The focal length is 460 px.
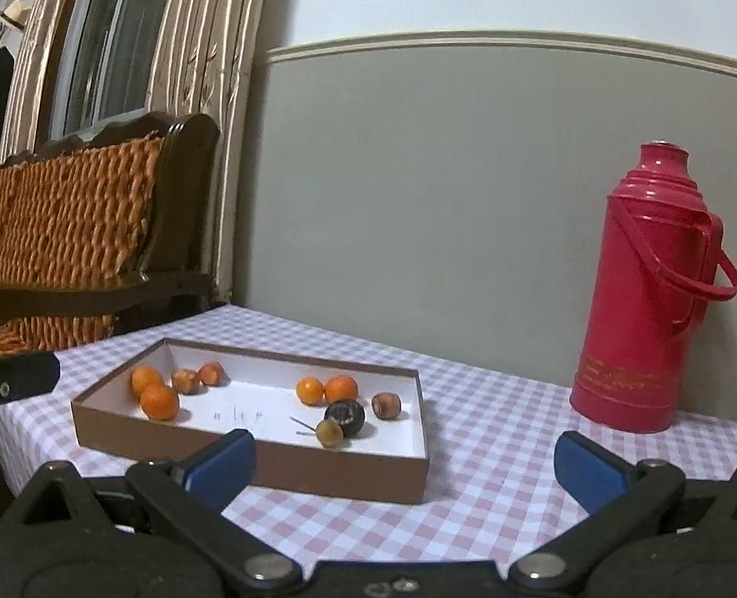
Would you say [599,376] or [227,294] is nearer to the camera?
[599,376]

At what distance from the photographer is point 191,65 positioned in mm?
892

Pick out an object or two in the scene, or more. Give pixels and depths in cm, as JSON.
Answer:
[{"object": "red thermos", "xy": [641, 290], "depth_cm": 47.4}]

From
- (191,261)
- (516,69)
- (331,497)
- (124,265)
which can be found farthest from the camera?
(191,261)

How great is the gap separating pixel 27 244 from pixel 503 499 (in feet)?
4.576

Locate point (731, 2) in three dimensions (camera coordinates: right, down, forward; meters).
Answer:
(0.583, -0.516, 0.466)

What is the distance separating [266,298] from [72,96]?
1.669m

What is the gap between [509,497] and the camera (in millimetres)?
364

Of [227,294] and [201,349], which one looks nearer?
[201,349]

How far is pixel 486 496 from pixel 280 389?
0.921 feet

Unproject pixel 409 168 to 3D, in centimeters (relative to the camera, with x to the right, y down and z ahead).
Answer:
(6.7, -22.4, 76.9)

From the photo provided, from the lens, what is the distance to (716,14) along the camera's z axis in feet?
1.599

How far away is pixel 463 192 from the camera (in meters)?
0.728

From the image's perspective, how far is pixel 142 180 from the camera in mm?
844

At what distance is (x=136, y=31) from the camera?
55.72 inches

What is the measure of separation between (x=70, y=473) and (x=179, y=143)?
87.9 cm

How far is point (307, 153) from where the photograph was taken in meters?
0.866

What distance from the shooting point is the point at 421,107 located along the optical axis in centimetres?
74.4
